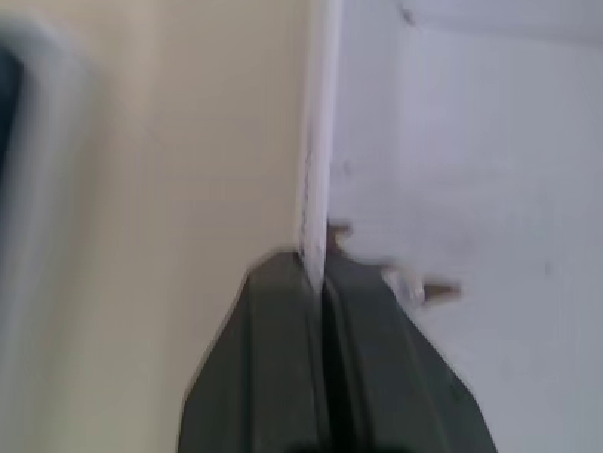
Need to know how much deeper pixel 507,8 is than pixel 328,314. Answer: approx. 2.3 inches
Pixel 279,341 and pixel 560,40: which is further from the camera? Answer: pixel 560,40
Work out how far pixel 338,298 is from pixel 391,132. Answer: approx. 2.4 inches
Report the depth value at pixel 338,298. Answer: approx. 2.9 inches
Find the distance between pixel 436,293 and the camera. Answer: approx. 5.0 inches
Find the distance between pixel 560,40 and pixel 279,341. Answer: approx. 4.2 inches
Pixel 391,132: less than 8 inches from camera? Write 1 for yes and 0 for no. Answer: 1
